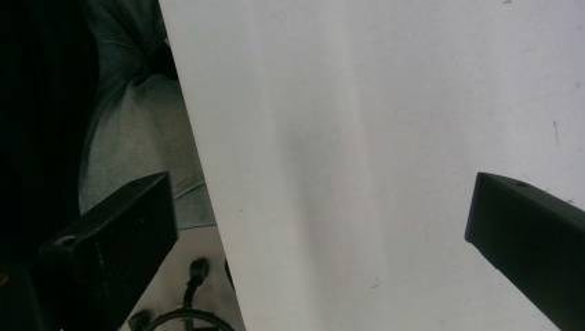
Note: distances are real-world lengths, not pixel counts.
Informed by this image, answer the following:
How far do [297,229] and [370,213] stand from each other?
52mm

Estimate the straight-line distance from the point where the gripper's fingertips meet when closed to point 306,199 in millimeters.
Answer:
97

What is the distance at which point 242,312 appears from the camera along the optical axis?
0.217 meters

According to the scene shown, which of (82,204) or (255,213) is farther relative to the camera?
(82,204)

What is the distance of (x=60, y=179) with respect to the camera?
286 mm

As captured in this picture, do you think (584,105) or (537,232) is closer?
(537,232)

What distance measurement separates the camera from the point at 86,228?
0.062 meters

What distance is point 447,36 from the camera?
0.637 ft

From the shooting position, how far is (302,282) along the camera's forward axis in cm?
21.2

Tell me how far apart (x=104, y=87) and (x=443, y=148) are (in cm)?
33.6

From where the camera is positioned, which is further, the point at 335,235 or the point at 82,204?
the point at 82,204

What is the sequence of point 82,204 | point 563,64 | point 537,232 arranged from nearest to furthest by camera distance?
1. point 537,232
2. point 563,64
3. point 82,204

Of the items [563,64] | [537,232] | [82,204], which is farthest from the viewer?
[82,204]

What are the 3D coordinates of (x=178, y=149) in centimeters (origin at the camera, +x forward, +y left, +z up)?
(30.0, 11.3, 1.5)

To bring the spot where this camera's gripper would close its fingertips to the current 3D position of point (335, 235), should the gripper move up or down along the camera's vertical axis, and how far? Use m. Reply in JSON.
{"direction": "down", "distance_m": 0.042}

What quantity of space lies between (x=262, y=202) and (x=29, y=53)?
0.841 ft

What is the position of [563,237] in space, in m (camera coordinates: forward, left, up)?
(0.066, -0.060, -0.016)

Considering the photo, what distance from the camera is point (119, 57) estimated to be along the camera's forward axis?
0.337 metres

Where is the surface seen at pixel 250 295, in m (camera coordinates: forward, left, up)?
(0.215, 0.030, -0.094)

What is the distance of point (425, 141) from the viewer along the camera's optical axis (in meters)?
0.200

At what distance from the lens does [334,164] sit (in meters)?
0.205

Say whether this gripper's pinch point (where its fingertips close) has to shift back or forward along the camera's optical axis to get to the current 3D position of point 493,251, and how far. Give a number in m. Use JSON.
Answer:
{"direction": "back", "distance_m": 0.026}

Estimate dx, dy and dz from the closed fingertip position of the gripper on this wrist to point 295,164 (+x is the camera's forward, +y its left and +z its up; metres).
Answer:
(0.095, 0.006, 0.007)

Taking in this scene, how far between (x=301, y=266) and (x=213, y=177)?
89 mm

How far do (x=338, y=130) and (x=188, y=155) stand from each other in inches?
6.50

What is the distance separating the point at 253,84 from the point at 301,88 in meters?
0.033

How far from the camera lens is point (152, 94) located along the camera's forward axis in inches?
12.96
